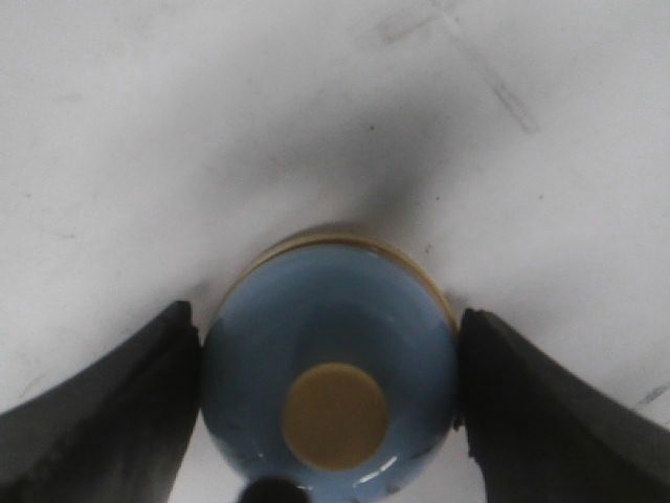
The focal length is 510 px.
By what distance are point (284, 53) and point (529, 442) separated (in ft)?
0.34

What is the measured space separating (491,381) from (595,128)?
0.08 m

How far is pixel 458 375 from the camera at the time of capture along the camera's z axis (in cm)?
11.3

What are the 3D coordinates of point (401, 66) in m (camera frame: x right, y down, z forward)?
(0.017, -0.043, 0.136)

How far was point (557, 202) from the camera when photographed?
139 mm

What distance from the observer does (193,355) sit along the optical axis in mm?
107

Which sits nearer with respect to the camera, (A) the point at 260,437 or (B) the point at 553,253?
(A) the point at 260,437

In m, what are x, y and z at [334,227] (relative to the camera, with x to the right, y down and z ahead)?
(0.000, 0.000, 0.136)

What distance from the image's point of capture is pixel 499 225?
0.454 feet

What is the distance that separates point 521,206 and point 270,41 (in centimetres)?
8.0

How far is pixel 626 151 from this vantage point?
139mm

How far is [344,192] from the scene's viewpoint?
13.6cm

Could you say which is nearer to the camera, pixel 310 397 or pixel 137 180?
pixel 310 397

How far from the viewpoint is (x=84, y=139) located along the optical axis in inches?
5.23

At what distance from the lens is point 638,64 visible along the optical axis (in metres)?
0.14

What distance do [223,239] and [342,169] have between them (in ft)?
0.12

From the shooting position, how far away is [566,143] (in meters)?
0.14

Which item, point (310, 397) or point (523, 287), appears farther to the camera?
point (523, 287)

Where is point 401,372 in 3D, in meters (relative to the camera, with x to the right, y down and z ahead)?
(0.013, 0.028, 0.100)

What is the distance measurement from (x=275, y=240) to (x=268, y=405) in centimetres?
4.8

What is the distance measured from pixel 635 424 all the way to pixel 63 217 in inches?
5.17
